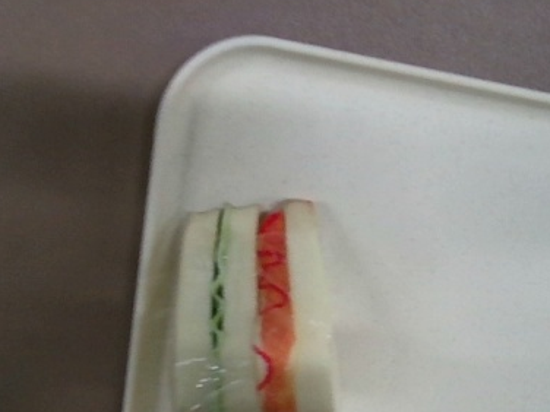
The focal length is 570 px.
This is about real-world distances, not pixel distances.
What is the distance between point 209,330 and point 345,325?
0.078m

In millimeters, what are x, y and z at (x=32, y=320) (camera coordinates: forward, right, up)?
(231, -100, -47)

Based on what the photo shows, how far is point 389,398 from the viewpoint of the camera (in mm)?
237

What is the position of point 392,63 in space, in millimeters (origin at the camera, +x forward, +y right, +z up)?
(207, 42, 51)

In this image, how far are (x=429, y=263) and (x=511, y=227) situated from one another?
0.035 metres

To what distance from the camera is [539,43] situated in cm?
20.9

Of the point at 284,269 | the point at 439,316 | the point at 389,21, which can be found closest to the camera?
the point at 284,269

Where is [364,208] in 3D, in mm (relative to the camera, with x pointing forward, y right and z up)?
(220, 35, -1)

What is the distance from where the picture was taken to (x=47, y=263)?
0.226 m

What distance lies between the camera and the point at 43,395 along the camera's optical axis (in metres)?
0.238

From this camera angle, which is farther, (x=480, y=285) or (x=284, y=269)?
(x=480, y=285)

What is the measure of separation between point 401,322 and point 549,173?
0.082 m

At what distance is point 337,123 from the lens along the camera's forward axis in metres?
0.214

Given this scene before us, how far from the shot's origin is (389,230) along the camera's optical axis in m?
0.222

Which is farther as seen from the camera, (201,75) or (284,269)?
(201,75)

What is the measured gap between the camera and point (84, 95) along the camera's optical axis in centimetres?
21.4

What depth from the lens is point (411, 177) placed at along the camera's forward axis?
0.218 meters

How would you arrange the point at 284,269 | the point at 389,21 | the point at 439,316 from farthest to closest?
the point at 439,316, the point at 389,21, the point at 284,269

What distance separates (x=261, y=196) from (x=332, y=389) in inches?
3.26

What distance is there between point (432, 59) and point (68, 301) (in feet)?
0.560

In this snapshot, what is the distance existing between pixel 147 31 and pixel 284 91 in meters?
0.054

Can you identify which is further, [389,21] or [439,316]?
[439,316]

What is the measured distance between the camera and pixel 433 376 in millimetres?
235
